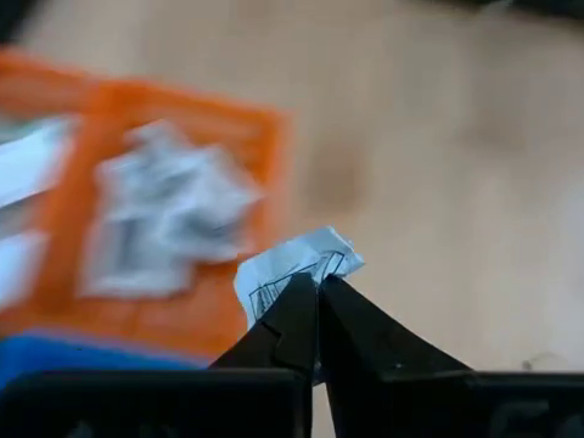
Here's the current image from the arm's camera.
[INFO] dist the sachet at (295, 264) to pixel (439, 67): 34.4 cm
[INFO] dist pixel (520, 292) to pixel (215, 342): 22.2 cm
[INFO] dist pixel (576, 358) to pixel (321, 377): 27.7 cm
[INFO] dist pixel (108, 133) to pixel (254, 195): 9.9 cm
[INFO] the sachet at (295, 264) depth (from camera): 10.3 cm
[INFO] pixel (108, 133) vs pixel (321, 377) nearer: Pixel (321, 377)
